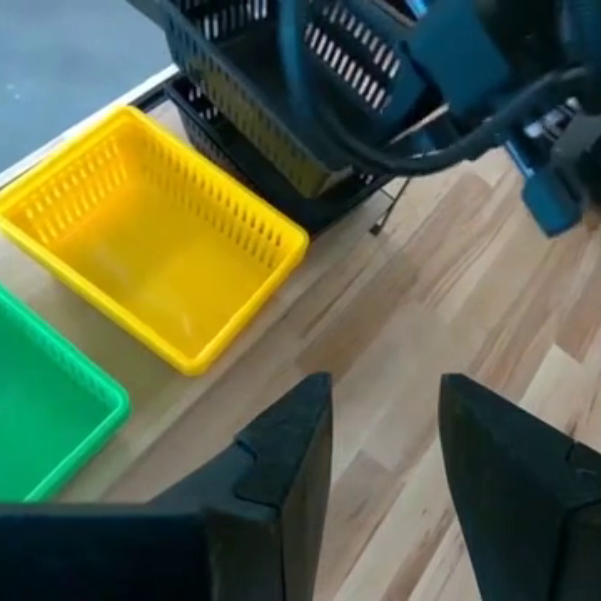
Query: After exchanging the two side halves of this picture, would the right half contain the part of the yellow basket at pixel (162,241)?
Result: yes
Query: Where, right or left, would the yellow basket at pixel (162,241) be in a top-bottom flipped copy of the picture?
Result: left
